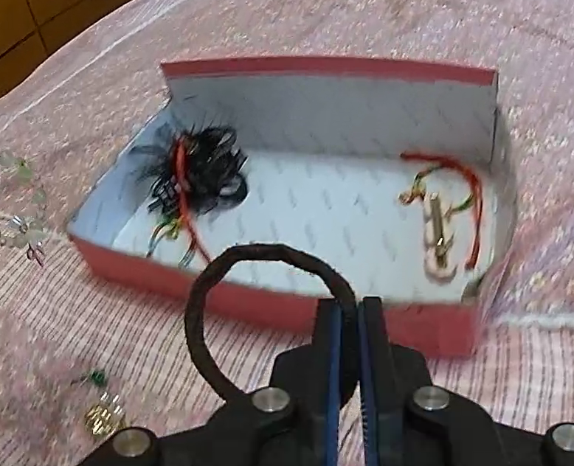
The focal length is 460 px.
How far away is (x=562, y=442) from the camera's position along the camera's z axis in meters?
0.06

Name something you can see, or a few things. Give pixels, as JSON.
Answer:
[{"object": "black hair ring", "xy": [219, 271]}]

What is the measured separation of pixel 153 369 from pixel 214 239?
10.2 centimetres

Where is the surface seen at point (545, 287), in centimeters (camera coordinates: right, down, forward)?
(14.3, 3.3, 22.2)

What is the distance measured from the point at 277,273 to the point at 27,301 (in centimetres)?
20.4

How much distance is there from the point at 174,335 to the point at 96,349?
6.0 centimetres

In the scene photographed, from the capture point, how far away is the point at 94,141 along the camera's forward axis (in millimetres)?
443

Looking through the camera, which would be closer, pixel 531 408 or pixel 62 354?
pixel 531 408

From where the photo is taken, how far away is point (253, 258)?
5.28 inches

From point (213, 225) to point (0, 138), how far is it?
16.18 inches

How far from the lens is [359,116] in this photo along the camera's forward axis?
322 millimetres

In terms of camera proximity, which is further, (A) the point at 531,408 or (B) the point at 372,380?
(A) the point at 531,408

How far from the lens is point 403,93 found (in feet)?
0.95

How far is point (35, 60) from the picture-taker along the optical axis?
5.971ft

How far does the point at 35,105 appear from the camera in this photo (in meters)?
0.57

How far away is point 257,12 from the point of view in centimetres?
65.3

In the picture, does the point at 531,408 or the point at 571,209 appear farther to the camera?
the point at 571,209

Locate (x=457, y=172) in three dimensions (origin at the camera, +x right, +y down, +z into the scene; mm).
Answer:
(122, -43, 307)
